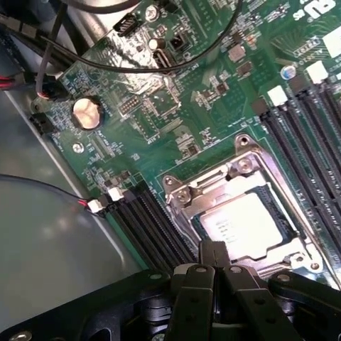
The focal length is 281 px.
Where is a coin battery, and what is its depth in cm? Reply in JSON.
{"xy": [85, 111], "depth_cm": 18.2}
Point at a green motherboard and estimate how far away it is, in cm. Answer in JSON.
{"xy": [198, 92], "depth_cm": 16.4}
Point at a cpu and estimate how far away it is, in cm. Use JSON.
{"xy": [244, 224], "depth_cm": 17.7}
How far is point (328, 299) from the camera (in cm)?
8.8
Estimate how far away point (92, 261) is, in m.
0.19
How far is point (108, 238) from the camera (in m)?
0.21
